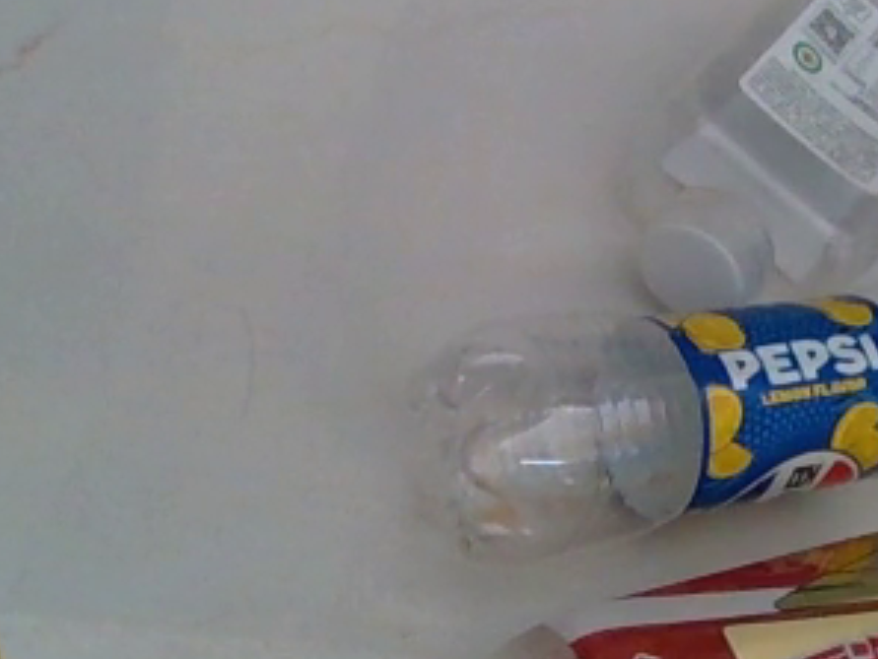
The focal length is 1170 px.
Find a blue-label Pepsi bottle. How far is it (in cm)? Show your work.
Position in the image: (799, 403)
Opposite edges: (737, 308), (775, 497)
Size in the image = sqrt((775 - 737)^2 + (497 - 308)^2) = 193 px
Physical size ≈ 5.3 cm
Depth = focal length * physical size / size in the image = 1170 * 5.3 / 193 = 32.1 cm
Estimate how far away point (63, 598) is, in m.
0.279
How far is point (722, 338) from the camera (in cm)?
32.0
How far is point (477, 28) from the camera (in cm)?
42.7
